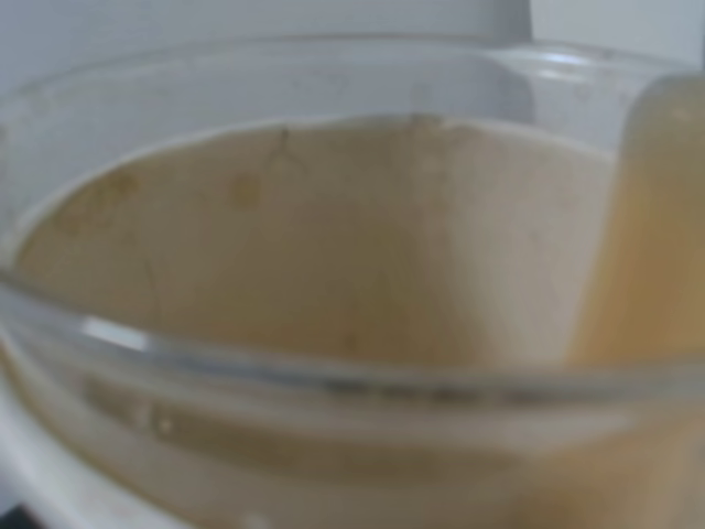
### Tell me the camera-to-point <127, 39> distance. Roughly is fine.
Approx. 15 in

